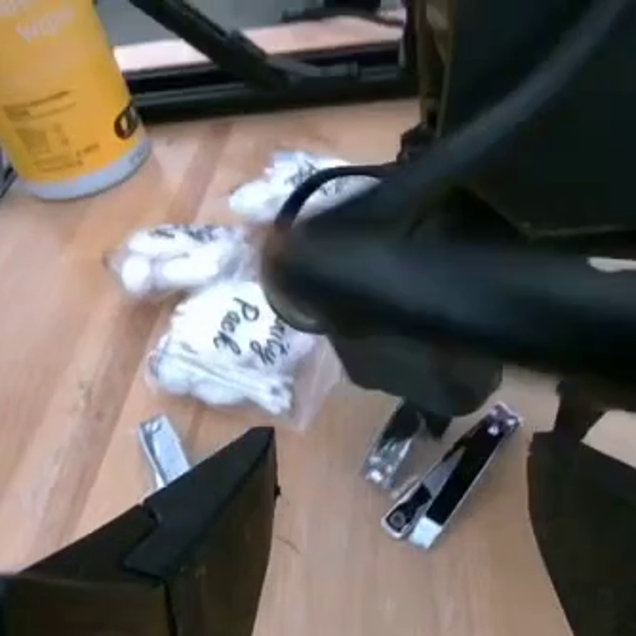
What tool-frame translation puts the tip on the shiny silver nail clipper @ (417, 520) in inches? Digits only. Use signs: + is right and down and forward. +0.9, +4.2, +4.9
